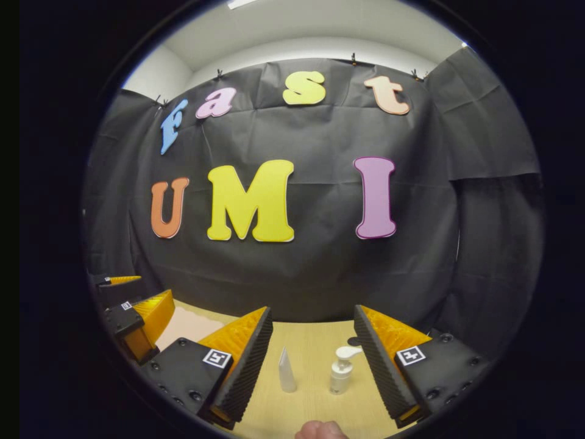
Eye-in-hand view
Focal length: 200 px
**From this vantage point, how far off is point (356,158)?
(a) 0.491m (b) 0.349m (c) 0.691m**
c

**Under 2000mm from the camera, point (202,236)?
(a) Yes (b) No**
a

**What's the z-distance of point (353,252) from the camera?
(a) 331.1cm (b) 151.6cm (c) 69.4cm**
c

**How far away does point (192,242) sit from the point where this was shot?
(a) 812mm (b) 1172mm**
a

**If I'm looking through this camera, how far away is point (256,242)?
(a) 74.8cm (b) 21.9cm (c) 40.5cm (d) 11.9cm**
a

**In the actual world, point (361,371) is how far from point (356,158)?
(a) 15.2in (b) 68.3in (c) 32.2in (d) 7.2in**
c

